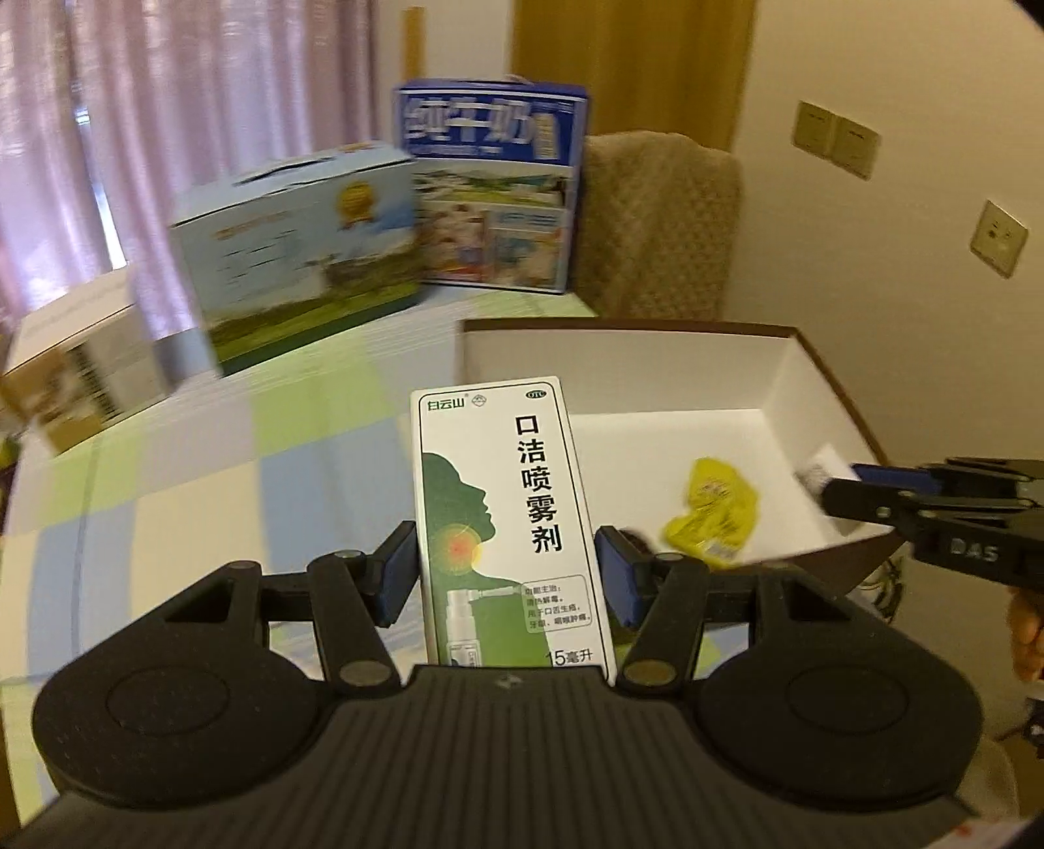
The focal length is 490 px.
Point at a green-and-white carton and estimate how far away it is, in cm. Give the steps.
Location: (509, 567)
Edge pixels: (421, 545), (590, 527)
Apparent size = √((590 − 421)² + (545 − 527)²) = 170 px
True size ≈ 5.1 cm
Depth = focal length × true size ÷ apparent size = 490 × 5.1 ÷ 170 = 14.7 cm
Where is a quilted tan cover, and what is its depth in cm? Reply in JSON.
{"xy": [661, 198], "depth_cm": 74.2}
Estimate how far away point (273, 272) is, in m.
0.47
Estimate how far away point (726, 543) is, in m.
0.38
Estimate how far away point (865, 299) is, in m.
0.67
